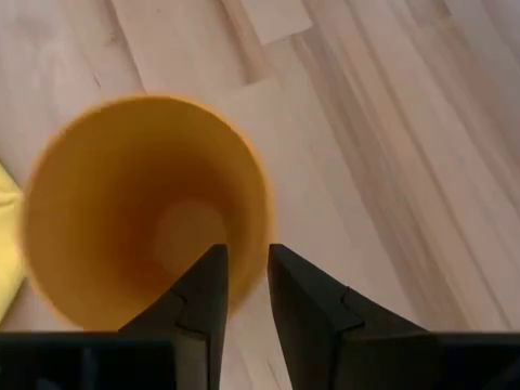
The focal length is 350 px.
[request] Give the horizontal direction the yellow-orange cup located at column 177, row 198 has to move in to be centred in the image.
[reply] right
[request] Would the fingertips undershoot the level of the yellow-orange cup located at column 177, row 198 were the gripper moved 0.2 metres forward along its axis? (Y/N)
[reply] N.
